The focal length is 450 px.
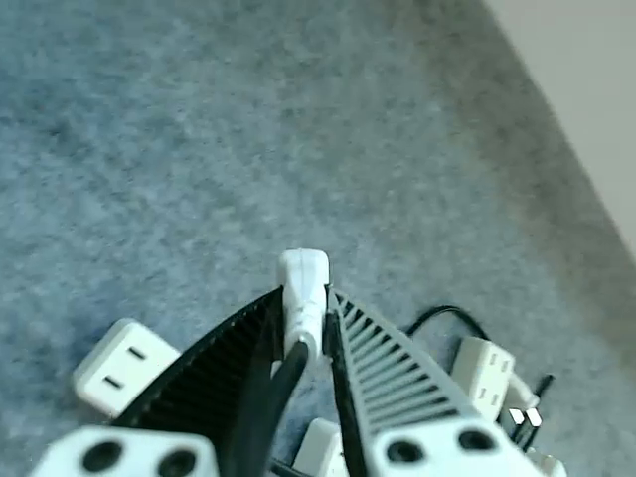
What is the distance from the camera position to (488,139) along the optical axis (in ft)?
1.146

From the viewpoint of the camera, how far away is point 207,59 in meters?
0.211

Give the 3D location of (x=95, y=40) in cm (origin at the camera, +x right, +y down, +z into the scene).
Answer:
(-9.0, -8.1, 18.2)

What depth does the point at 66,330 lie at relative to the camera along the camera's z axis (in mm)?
165

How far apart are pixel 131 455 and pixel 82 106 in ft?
0.489

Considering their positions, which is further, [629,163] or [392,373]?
[629,163]

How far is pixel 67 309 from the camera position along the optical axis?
0.545 feet

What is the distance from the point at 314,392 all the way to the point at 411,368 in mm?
144

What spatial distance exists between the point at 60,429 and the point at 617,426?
49.0cm

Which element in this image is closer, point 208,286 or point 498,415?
point 208,286

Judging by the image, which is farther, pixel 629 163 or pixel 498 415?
pixel 629 163

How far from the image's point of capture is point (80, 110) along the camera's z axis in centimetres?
17.5

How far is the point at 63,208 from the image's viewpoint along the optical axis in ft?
0.552

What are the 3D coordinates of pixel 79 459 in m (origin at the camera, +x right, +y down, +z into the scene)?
(-0.037, 0.034, 0.070)

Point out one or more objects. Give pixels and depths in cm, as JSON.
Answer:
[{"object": "plug", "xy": [303, 268], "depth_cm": 13.2}]

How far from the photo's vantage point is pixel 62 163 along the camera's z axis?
0.556ft

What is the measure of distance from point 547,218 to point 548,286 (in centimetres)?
5.9

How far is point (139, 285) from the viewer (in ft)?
0.597
